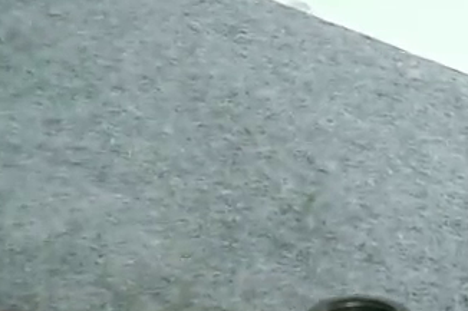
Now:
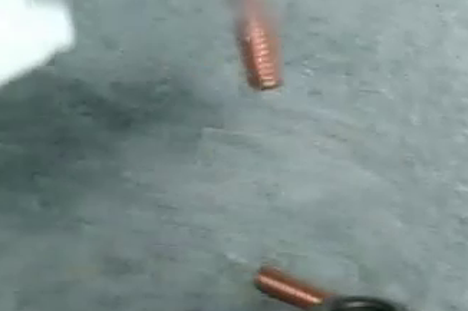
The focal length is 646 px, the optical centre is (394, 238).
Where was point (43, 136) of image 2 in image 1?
out of view
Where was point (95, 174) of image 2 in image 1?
out of view
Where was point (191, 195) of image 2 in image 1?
out of view
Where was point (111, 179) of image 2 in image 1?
out of view
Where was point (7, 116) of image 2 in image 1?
out of view
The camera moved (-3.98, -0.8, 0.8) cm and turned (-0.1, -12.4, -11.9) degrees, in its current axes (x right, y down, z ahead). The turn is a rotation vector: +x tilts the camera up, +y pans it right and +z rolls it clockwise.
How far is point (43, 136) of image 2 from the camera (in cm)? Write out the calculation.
Match in image 1: out of view, so can't triangulate
Estimated depth ≈ 26.5 cm
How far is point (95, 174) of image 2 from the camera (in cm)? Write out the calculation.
Match in image 1: out of view, so can't triangulate
Estimated depth ≈ 25.8 cm
